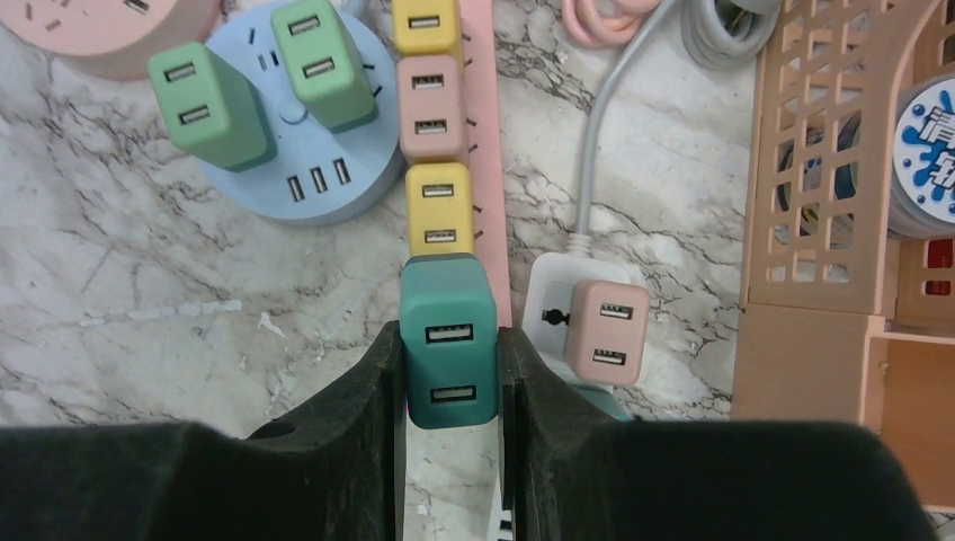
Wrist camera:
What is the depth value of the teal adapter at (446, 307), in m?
Roughly 0.127 m from the viewpoint.

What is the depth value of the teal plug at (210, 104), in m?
Roughly 0.189 m from the viewpoint.

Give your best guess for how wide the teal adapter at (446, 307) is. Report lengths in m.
I'd say 0.024 m.

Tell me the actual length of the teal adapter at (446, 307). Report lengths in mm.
That's around 50 mm.

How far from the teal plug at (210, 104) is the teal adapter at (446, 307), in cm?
Roughly 13.8 cm in a straight line.

